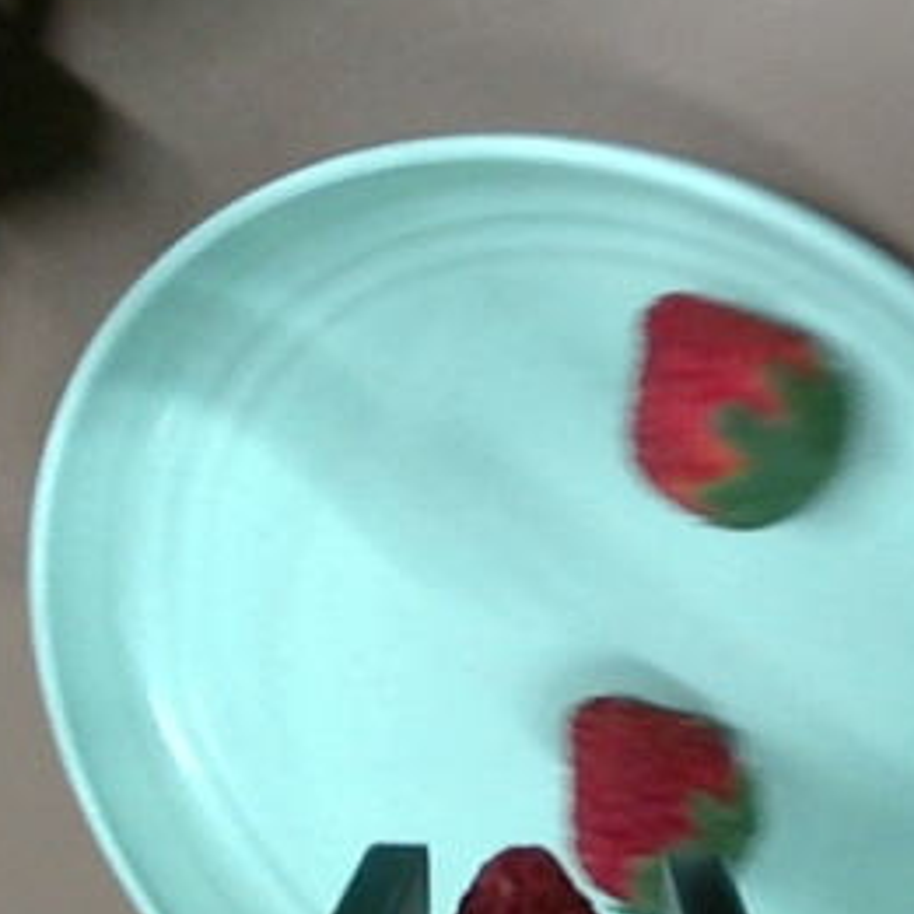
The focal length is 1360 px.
(1) Imagine someone sliding the small red green-capped strawberry at (744, 397) over to the pale mint-green plate at (355, 537). Right or left, in the image?
Solution: left
(2) The pale mint-green plate at (355, 537) doesn't move. Which direction in the frame, up or down, does the small red green-capped strawberry at (744, 397) have to travel to reach it?
Solution: down
(3) Can you tell me if the small red green-capped strawberry at (744, 397) is too wide for a gripper that opens to 1 centimeter?
Solution: yes
